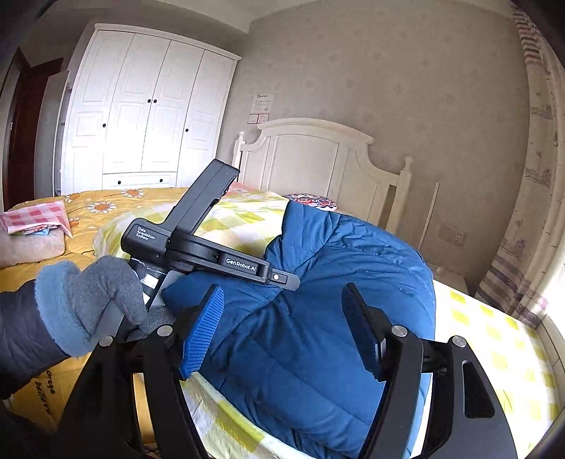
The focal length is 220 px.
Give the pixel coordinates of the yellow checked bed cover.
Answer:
(494, 353)

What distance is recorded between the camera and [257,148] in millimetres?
1825

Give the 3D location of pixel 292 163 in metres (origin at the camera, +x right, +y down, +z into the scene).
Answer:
(0.061, -0.547, 1.610)

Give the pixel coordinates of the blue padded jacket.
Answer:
(335, 282)

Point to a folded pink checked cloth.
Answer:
(35, 215)

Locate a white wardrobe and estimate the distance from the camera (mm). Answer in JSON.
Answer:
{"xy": [148, 105], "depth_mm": 1492}

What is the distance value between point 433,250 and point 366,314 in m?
1.314

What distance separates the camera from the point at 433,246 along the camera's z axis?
3.560 ft

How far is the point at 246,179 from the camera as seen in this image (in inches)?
77.32

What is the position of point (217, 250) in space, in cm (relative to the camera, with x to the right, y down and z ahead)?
(-5.6, 1.3, 17.4)

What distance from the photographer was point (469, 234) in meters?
0.934

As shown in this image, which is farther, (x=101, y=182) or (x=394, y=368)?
(x=101, y=182)

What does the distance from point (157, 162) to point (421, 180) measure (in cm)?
224.2

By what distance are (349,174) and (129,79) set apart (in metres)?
2.095

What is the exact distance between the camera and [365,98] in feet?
3.953

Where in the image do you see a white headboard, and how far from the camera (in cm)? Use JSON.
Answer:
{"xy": [317, 151], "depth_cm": 145.6}

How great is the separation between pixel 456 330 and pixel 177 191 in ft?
5.743

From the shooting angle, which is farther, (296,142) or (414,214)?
(296,142)

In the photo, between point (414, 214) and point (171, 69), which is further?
point (171, 69)

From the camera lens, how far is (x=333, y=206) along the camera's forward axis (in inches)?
48.80

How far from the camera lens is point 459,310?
0.371 m

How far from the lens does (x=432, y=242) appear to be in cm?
108.7

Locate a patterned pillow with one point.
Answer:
[314,202]
